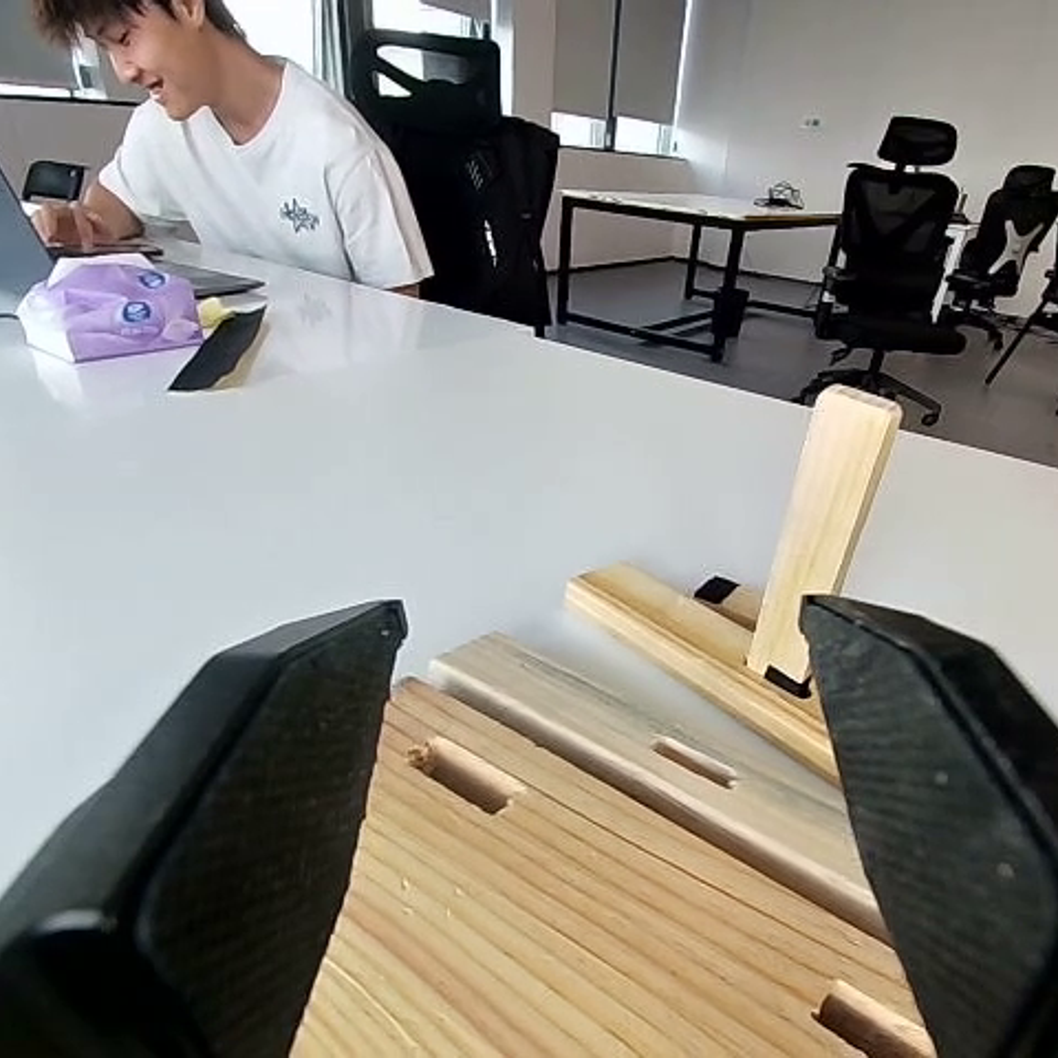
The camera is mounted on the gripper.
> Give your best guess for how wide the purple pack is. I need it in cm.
It's about 8.5 cm across.
